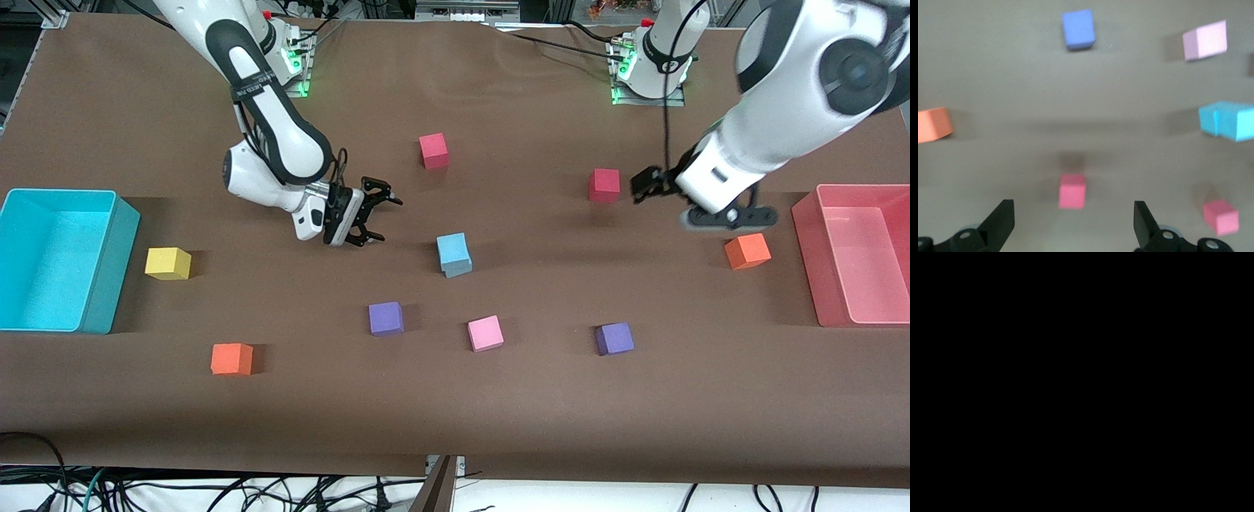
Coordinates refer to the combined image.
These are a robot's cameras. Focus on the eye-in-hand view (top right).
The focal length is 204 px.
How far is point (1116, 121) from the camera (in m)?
0.513
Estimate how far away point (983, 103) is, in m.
0.479
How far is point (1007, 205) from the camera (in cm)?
14.0
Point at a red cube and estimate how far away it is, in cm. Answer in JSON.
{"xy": [1072, 190], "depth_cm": 48.2}
